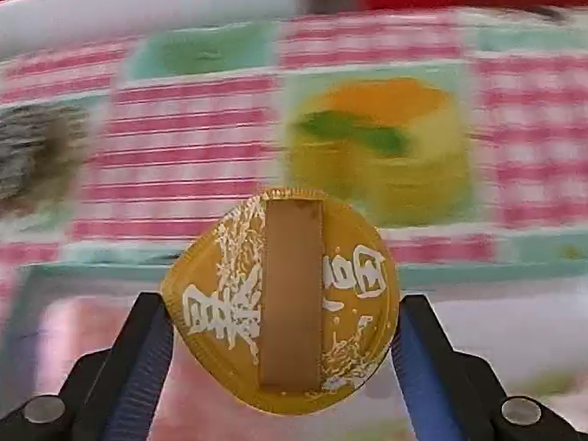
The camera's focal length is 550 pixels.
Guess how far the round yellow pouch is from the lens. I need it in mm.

111 millimeters

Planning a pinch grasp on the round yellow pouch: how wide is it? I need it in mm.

47 millimeters

